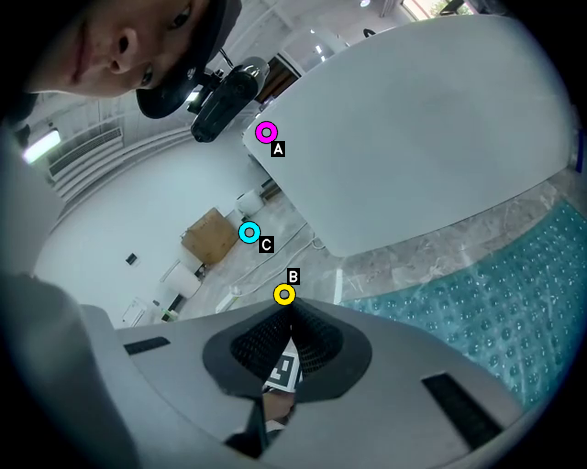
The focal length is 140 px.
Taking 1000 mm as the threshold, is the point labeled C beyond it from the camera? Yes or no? yes
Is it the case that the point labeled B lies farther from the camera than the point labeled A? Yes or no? yes
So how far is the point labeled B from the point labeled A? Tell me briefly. approx 628 mm
